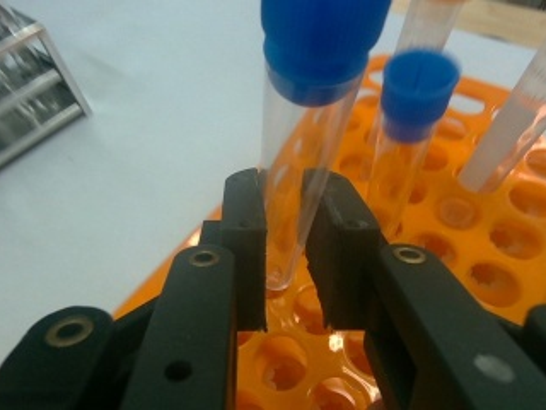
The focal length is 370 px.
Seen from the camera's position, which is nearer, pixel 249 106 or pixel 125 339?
pixel 125 339

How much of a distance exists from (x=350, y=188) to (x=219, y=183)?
0.500 ft

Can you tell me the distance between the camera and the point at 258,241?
0.077m

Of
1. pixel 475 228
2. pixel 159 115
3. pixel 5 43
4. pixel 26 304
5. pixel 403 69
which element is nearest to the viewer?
pixel 403 69

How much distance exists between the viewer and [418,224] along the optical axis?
0.152 metres

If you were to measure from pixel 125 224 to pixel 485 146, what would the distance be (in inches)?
7.53

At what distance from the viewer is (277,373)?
0.124 metres

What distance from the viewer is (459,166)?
0.554 feet

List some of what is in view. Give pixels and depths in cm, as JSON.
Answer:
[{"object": "orange rack", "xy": [545, 212], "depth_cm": 15.3}, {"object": "blue-capped tube", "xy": [306, 146], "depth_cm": 6.8}]

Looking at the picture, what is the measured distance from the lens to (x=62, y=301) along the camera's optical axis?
19.5cm

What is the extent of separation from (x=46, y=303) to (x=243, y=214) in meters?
0.169

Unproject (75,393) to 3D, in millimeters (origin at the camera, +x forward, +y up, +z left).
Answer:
(48, -25, 26)

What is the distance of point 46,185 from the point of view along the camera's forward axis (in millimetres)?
246

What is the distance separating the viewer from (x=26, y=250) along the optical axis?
216mm

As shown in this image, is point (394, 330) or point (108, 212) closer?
point (394, 330)

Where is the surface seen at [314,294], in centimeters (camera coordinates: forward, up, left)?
(13.8, -3.3, -1.5)

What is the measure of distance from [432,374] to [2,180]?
295 millimetres

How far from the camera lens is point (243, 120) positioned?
27.0cm
